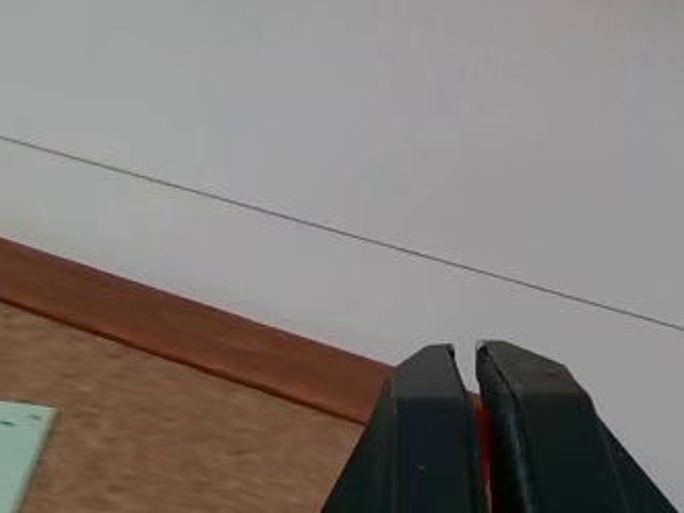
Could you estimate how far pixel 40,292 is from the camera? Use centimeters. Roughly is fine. roughly 20 cm
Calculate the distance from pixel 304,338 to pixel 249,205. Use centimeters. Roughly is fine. roughly 7 cm
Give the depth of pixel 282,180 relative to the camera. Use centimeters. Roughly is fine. roughly 26 cm
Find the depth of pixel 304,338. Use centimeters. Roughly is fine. roughly 20 cm
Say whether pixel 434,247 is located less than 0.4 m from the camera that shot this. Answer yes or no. yes
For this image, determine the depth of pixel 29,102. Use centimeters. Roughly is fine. roughly 28 cm
